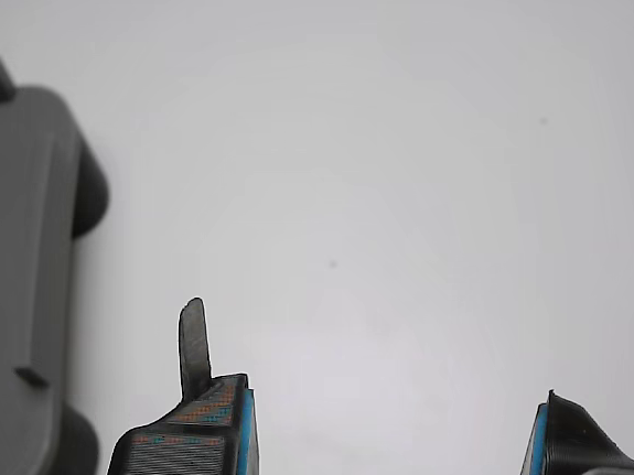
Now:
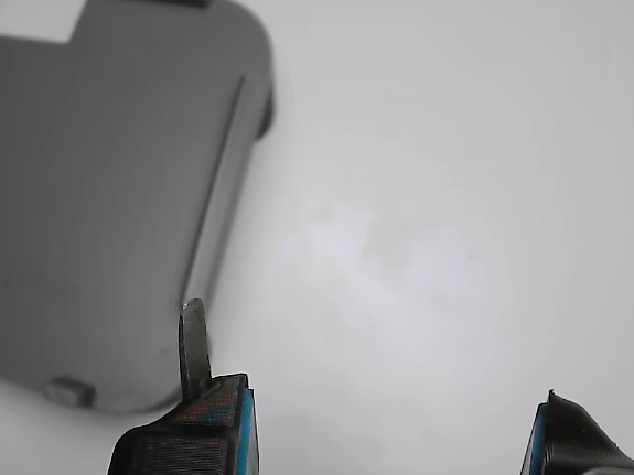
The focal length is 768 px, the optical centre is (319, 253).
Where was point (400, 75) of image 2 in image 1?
[209, 130]
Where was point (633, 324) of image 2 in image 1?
[536, 269]
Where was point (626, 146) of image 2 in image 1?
[461, 104]
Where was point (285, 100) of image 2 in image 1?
[108, 193]
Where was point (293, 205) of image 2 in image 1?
[139, 283]
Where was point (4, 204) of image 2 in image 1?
out of view
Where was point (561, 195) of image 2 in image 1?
[406, 176]
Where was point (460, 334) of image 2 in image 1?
[344, 346]
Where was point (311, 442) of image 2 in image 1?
out of view
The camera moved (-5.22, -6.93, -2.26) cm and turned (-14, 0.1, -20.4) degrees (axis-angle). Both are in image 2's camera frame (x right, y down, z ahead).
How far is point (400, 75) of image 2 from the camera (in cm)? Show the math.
Same point in image 1: (209, 130)
Lens distortion: small
Corrected for the turn = (209, 130) rotated by (14, -0.1, 20.4) degrees = (288, -105)
Shift in y = -105 − 75 = -180 px
Pixels from centre = -105 − 253 = -358 px
Depth = (focal length × move down − pixels from centre × move ahead) / shift = (768 × (-6.93) − (-358) × (-2.26)) / (-180) = (-5322.24 − 809.08) / (-180) = -6131.32 / (-180) = 34.1 cm
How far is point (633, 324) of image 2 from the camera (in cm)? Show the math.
Same point in image 1: (536, 269)
Lens distortion: too large to triangulate
Estimated depth ≈ 32.9 cm
